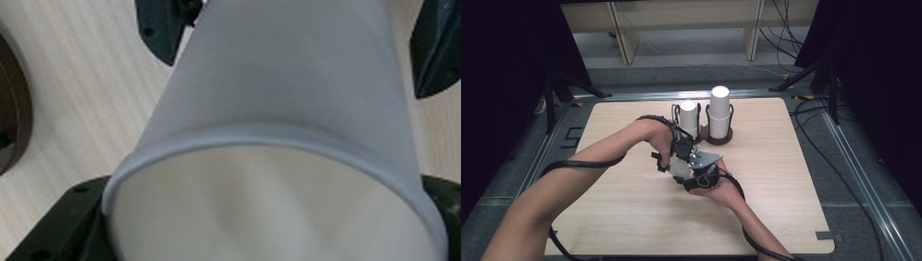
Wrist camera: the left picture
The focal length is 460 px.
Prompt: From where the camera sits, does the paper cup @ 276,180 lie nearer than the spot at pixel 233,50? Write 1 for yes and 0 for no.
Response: 0

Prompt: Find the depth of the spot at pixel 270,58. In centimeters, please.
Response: 7.7 cm

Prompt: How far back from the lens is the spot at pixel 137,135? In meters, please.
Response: 0.225 m

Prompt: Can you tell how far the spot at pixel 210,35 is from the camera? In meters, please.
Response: 0.090 m

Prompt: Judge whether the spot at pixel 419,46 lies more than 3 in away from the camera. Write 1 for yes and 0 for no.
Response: 1

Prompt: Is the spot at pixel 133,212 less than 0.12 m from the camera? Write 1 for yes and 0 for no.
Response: 1

